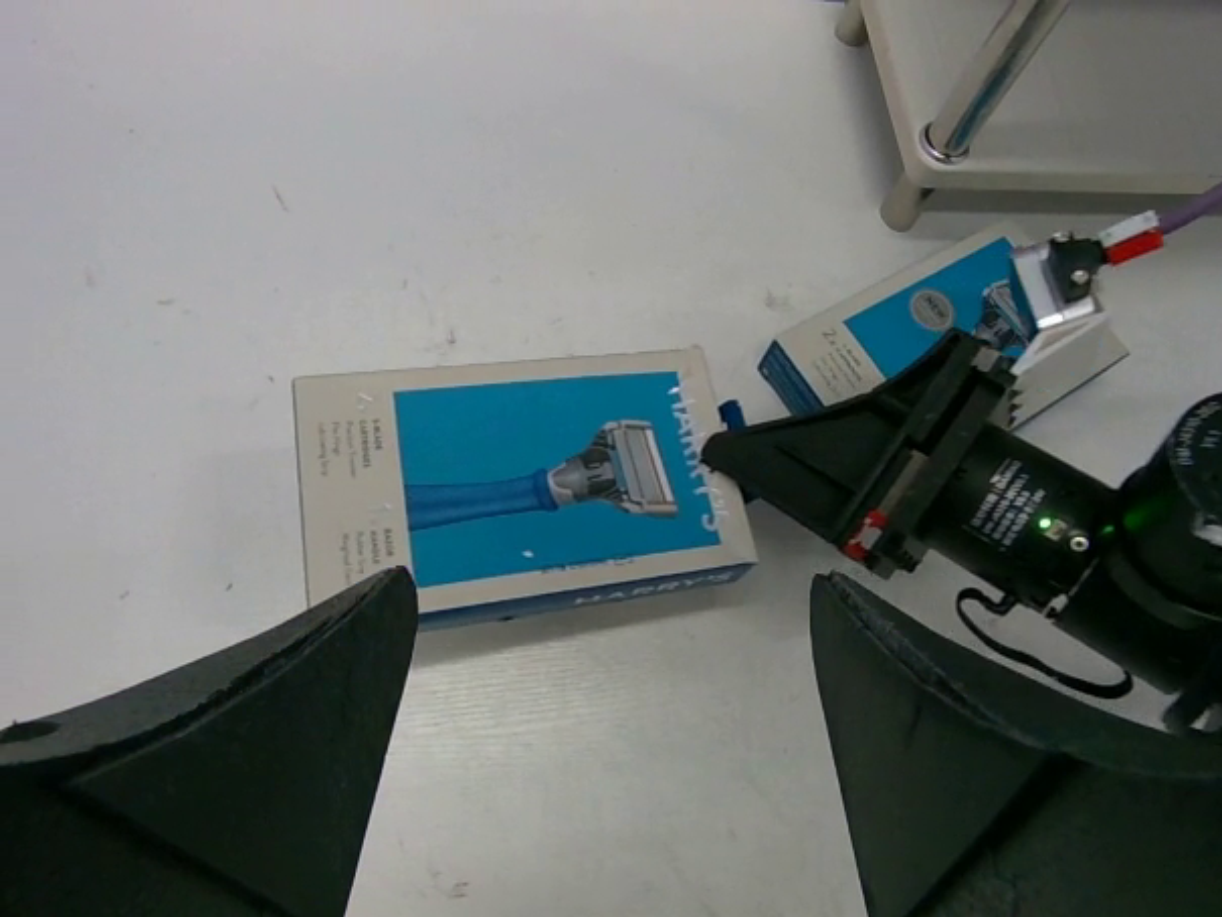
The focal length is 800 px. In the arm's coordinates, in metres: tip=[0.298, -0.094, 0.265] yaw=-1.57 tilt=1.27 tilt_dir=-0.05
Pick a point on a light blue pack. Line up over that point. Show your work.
Light blue pack: pixel (536, 485)
Going straight down, the gripper lands at: (552, 722)
Error right in the image ≈ -0.015 m
Error up in the image ≈ 0.094 m
Image right, in the arm's axes = (cos(yaw), sin(yaw)) = (cos(-1.57), sin(-1.57)) = (0.001, -1.000)
Image up, in the arm's axes = (-sin(yaw), cos(yaw)) = (1.000, 0.001)
Move = error right × image right + error up × image up = -0.015 × (0.001, -1.000) + 0.094 × (1.000, 0.001) = (0.094, 0.015) m
Target = tip + move = (0.298, -0.094) + (0.094, 0.015) = (0.392, -0.079) m
Length of the move = √(0.094² + 0.015²) = 0.095 m
Lined up before the move (within 0.02 m)? 0.095 ≥ 0.02, so no
